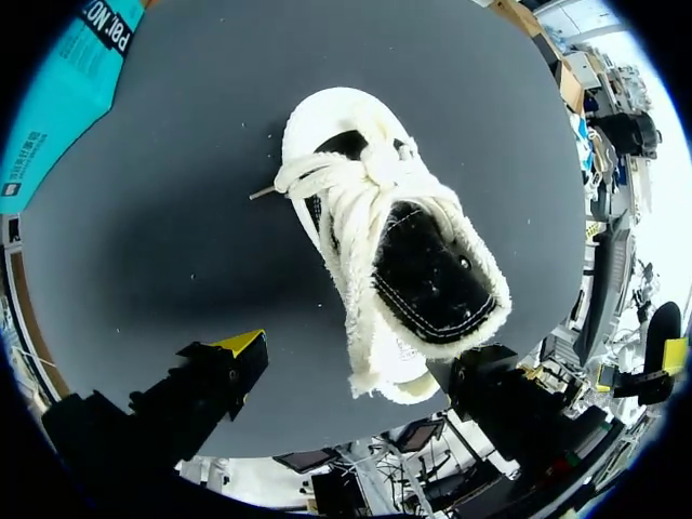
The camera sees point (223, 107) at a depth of 0.14 m.
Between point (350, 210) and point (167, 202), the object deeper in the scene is point (167, 202).
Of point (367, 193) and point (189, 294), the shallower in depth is point (367, 193).
